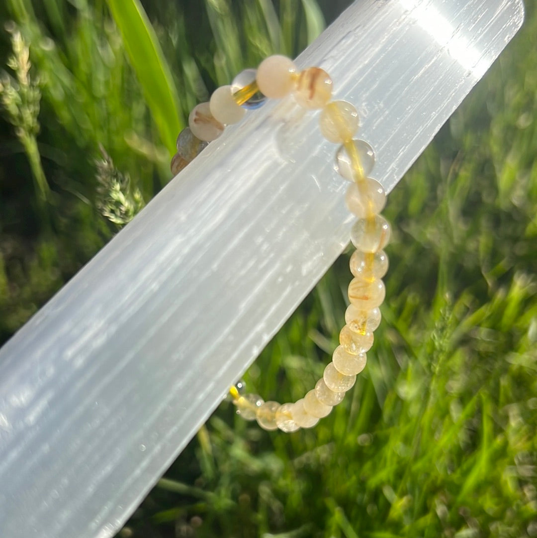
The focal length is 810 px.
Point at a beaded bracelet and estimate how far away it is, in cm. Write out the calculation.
Pixel: (356, 200)
Edges: (278, 54), (339, 399)
Size in pixels = sqrt((339 - 278)^2 + (399 - 54)^2) = 350 px
Actual size ≈ 5.7 cm
Distance = focal length * actual size / size in pixels = 810 * 5.7 / 350 = 13.2 cm
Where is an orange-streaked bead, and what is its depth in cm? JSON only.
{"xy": [370, 233], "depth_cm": 12.7}
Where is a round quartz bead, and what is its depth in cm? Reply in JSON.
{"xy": [276, 76], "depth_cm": 12.1}
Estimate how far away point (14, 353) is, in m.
0.11
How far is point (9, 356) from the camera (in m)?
0.11
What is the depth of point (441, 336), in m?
0.15
